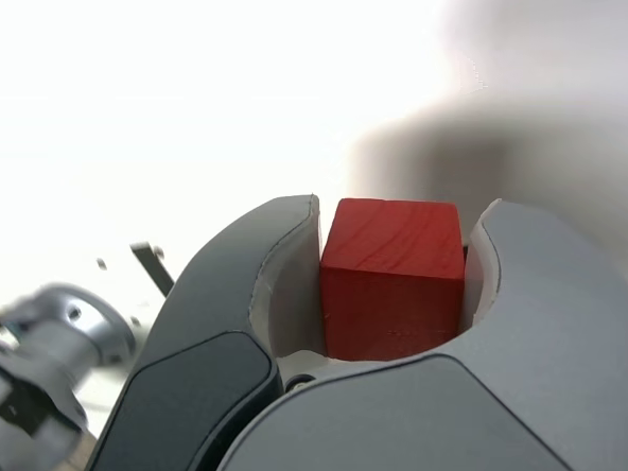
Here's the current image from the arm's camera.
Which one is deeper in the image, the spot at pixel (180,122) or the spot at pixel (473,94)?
the spot at pixel (180,122)
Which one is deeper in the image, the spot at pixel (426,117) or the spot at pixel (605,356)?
the spot at pixel (426,117)
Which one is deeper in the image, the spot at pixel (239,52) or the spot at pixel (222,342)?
the spot at pixel (239,52)
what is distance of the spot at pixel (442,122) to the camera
0.209 m
